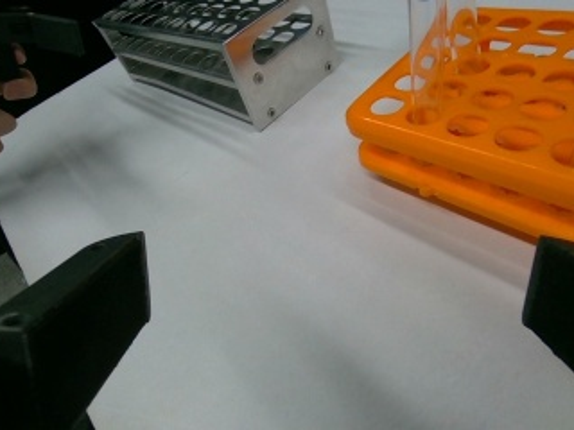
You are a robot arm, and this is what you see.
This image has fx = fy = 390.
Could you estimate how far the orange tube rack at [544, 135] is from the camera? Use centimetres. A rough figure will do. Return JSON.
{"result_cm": 16}
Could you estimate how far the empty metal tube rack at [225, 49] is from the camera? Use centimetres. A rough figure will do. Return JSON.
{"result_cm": 26}
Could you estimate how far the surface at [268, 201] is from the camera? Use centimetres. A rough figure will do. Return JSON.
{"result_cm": 26}
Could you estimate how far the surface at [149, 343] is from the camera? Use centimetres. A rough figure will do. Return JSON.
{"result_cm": 21}
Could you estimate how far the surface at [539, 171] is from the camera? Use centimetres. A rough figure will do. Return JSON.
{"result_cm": 15}
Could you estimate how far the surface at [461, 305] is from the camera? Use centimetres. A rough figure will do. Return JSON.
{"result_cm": 17}
